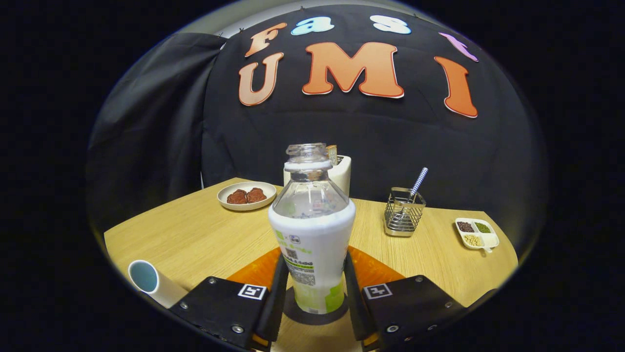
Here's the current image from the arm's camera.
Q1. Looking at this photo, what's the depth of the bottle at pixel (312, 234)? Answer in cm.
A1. Looks like 8.3 cm.

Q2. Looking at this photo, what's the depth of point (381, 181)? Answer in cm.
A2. Looks like 47.8 cm.

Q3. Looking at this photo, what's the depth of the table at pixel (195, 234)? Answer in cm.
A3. Looks like 28.4 cm.

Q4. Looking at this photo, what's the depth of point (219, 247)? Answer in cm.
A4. Looks like 25.6 cm.

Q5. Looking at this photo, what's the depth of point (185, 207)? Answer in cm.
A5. Looks like 40.0 cm.

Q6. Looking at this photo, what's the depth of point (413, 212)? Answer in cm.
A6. Looks like 29.1 cm.

